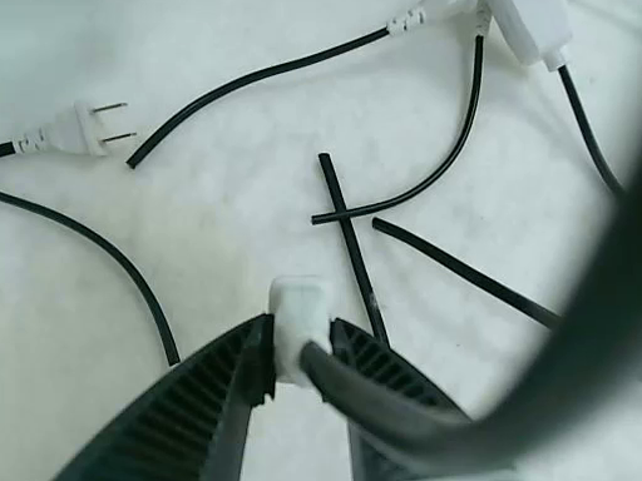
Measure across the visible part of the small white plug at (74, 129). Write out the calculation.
True size ≈ 2.1 cm
Opposite edges: (74, 152), (75, 102)
Size in the image = √((75 - 74)² + (152 - 102)²) = 50 px
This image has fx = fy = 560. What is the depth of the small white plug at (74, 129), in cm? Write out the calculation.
Distance from the camera = focal length · true size / size in the image = 560 · 2.1 / 50 = 23.5 cm
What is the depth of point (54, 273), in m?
0.222
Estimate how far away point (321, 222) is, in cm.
22.7
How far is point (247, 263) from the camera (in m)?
0.222
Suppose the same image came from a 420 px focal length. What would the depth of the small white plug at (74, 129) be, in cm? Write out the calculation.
Distance from the camera = focal length · true size / size in the image = 420 · 2.1 / 50 = 17.6 cm
